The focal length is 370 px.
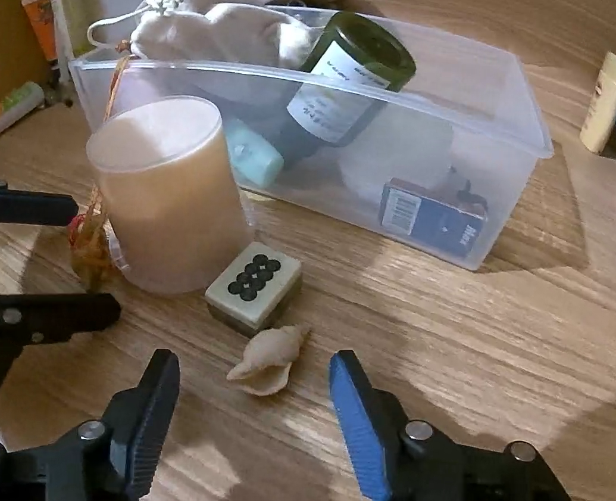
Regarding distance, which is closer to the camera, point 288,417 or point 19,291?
point 288,417

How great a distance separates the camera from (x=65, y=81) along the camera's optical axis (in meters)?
0.348

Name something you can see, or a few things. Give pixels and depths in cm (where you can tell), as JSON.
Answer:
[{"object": "clear plastic box", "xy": [519, 153]}, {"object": "mahjong tile", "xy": [255, 285], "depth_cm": 13.6}, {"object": "small cream bottle", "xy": [606, 106]}, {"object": "dark green jar", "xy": [347, 76], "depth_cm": 12.8}, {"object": "frosted pink cylinder", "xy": [168, 195], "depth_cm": 11.4}, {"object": "seashell", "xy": [266, 359], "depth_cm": 11.8}]

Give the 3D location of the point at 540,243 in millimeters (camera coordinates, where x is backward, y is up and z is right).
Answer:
(-182, 6, 135)

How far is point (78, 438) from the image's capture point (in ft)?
0.202

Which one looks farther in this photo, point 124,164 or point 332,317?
point 332,317

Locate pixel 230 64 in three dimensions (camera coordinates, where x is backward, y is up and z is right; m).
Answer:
(-0.143, 0.081, -0.031)

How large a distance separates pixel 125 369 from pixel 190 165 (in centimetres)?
8.2

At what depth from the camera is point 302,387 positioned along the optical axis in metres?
0.125

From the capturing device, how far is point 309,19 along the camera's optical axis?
0.254 metres

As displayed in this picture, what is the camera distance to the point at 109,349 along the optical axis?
130 mm

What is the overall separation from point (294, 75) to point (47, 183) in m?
0.195

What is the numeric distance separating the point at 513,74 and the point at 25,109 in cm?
44.8

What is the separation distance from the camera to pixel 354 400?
0.092 m

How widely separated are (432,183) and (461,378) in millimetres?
78

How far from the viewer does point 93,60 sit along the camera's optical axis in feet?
0.596

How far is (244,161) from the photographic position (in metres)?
0.184
